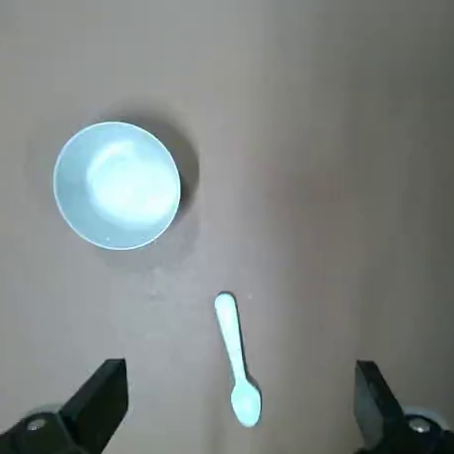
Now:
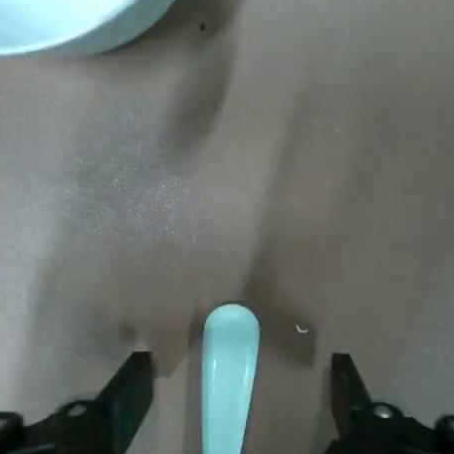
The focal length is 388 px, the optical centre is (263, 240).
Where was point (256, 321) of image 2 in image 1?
[231, 296]
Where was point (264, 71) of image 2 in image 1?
[209, 214]
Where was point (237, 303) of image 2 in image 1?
[223, 292]
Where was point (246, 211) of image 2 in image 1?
[217, 260]
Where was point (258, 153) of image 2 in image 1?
[215, 241]
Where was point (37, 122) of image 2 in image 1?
[142, 251]
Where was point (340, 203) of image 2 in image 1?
[247, 249]
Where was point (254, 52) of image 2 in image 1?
[204, 210]
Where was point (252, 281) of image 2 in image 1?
[226, 283]
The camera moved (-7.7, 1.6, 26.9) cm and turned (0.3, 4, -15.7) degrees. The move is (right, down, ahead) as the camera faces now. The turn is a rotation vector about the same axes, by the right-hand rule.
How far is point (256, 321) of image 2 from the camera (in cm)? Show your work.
Match in image 1: (231, 296)
Lens distortion: small
Without the rotation = (231, 296) rotated by (-0.3, -4, 15.7) degrees = (189, 284)
Disparity in x = 189 − 256 = -67 px
Pixels from centre = 189 − 263 = -74 px
Depth = (focal length × move right − pixels from centre × move ahead) ÷ disparity = (388 × (-7.7) − (-74) × 26.9) ÷ (-67) = (-2987.6 − (-1990.6)) ÷ (-67) = -997 ÷ (-67) = 14.9 cm
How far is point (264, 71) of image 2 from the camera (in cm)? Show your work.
Match in image 1: (209, 214)
Lens distortion: small
Without the rotation = (209, 214) rotated by (-0.3, -4, 15.7) degrees = (190, 198)
Disparity in y = 198 − 71 = 127 px
Pixels from centre = 198 − 240 = -42 px
Depth = (focal length × move down − pixels from centre × move ahead) ÷ disparity = (388 × 1.6 − (-42) × 26.9) ÷ 127 = (620.8 − (-1129.8)) ÷ 127 = 1750.6 ÷ 127 = 13.8 cm
